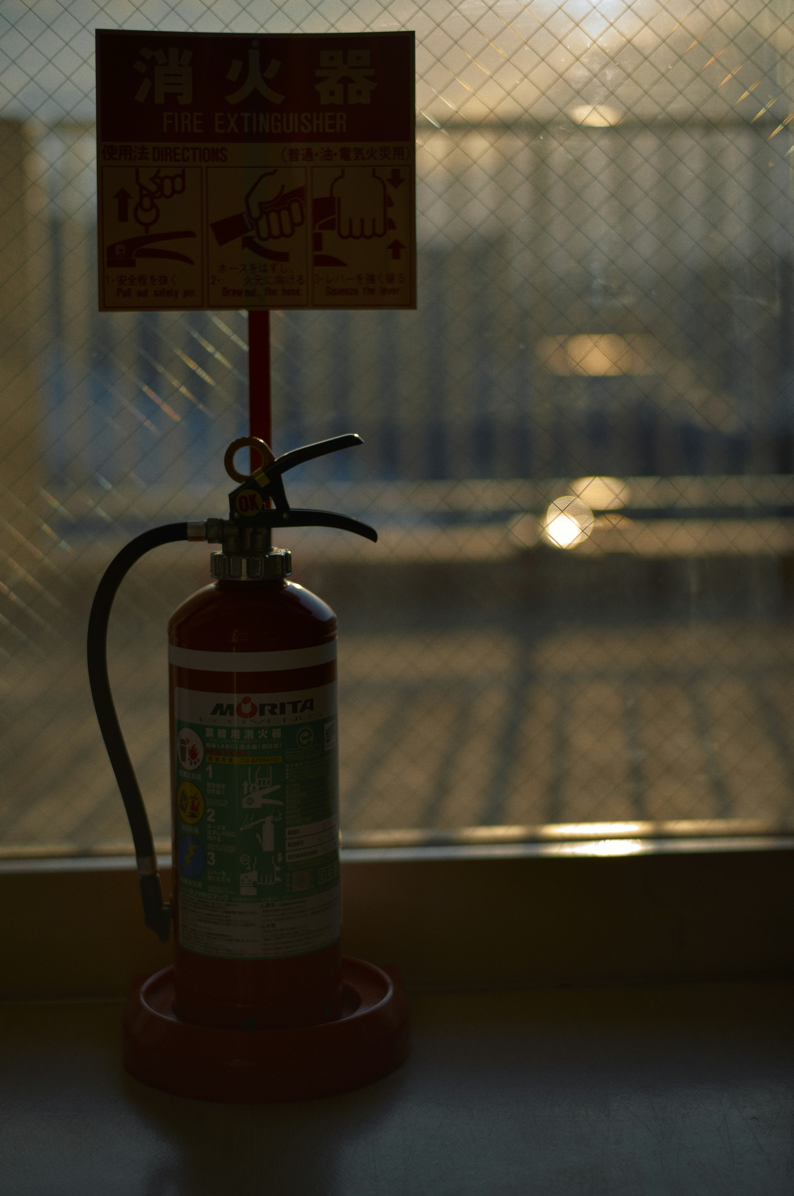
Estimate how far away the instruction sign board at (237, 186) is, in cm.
211.9
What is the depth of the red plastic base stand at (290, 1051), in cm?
201.2
